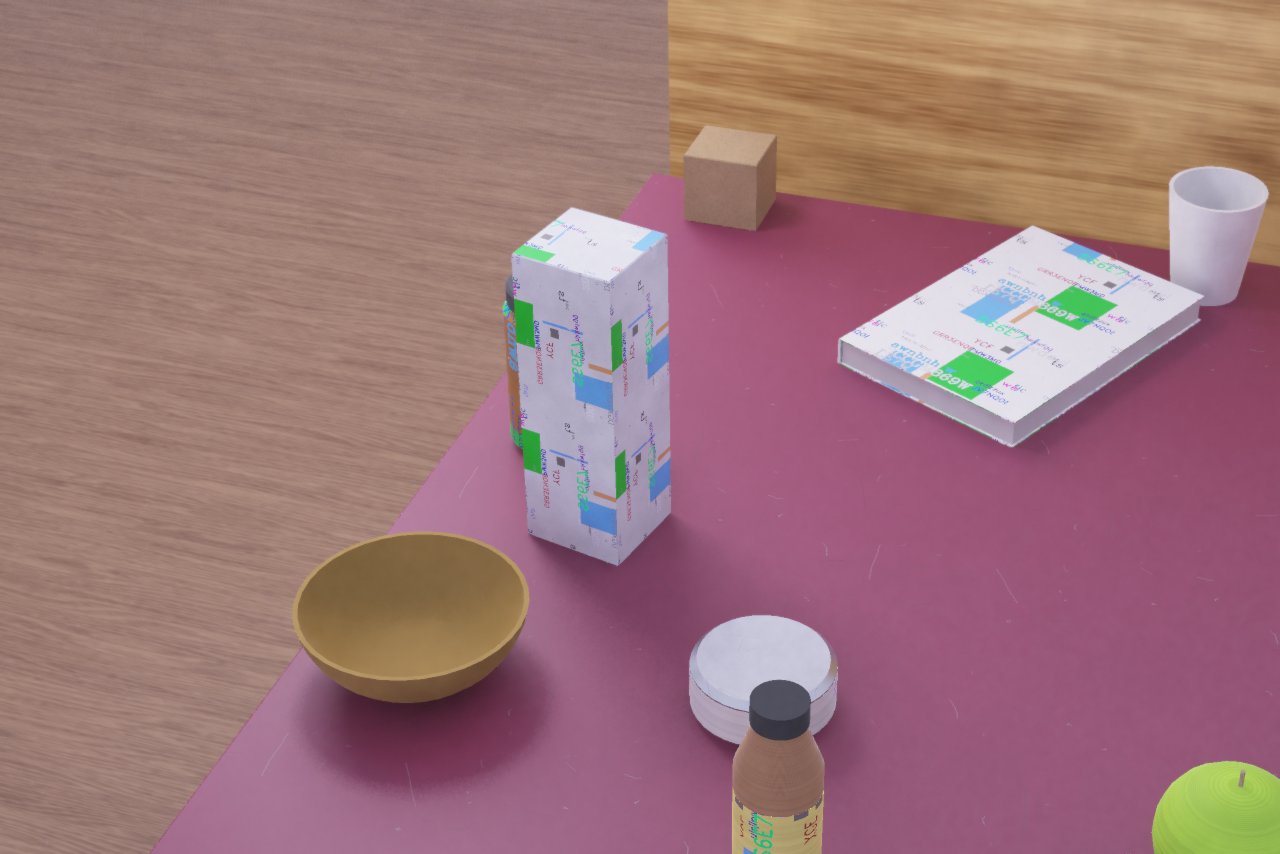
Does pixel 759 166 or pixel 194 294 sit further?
pixel 194 294

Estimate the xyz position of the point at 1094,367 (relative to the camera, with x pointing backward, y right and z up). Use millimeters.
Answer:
(-1520, 317, 42)

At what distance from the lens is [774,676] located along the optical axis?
123.5 cm

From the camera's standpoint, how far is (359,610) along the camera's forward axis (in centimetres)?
132.4

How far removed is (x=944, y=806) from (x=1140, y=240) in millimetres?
733

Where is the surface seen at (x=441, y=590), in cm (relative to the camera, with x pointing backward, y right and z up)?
(-133.7, -12.2, -10.0)

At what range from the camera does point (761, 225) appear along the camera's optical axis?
1741 mm

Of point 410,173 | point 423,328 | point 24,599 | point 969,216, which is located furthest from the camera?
point 410,173

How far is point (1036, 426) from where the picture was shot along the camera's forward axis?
4.899 ft

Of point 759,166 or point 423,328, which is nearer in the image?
point 759,166

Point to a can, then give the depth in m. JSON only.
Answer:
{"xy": [754, 662], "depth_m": 1.245}

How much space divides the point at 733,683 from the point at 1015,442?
34.9cm

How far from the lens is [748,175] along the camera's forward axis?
1.706m

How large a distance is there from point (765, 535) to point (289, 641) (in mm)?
1126

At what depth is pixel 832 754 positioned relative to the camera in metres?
1.232

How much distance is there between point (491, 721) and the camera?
49.61 inches

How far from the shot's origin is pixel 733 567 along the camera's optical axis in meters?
1.375

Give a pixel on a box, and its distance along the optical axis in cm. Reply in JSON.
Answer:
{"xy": [594, 382], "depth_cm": 130.7}

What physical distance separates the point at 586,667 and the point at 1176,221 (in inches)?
23.60
